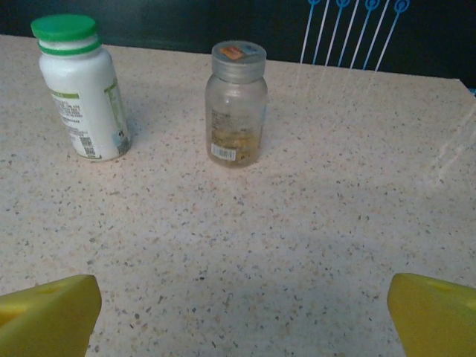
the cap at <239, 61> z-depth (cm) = 20.0
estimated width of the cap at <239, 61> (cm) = 3.7
